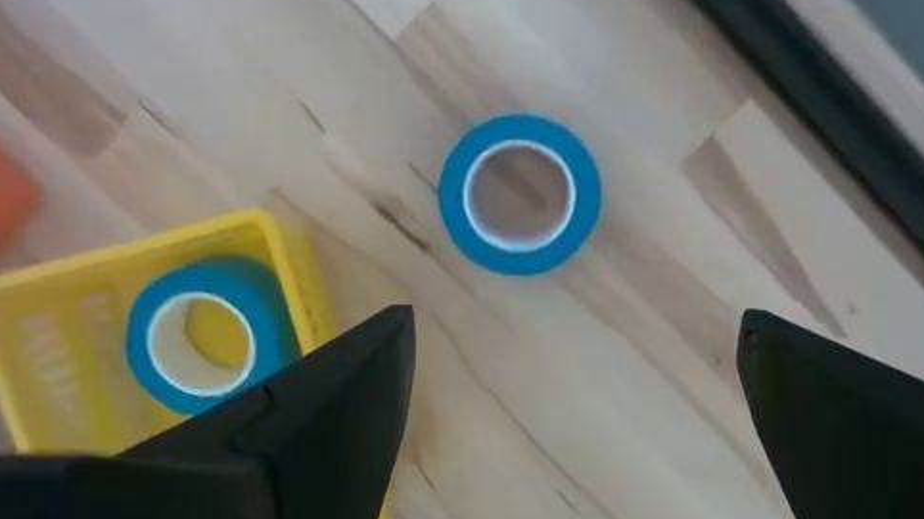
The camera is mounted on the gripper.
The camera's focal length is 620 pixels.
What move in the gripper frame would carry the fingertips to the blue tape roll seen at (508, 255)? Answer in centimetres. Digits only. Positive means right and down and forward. (-1.5, 3.7, 12.1)
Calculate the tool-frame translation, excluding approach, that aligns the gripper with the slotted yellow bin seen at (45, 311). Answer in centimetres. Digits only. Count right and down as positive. (-18.8, 5.4)
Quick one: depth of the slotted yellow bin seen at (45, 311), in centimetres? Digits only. 22.9
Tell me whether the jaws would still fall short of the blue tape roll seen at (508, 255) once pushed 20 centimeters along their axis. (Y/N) N.
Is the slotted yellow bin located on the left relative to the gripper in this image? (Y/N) Y.
